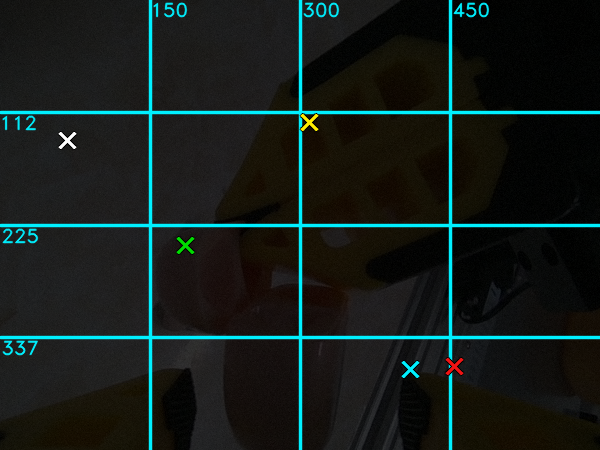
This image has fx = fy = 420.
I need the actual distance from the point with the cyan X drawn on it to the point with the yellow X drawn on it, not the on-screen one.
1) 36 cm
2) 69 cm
1
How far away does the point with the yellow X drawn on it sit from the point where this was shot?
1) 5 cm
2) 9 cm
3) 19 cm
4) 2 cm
2
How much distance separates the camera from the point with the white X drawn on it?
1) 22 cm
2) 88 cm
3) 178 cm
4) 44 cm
1
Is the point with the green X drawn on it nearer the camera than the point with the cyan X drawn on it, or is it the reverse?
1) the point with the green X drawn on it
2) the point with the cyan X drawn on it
1
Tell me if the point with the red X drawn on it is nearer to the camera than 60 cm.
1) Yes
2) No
1
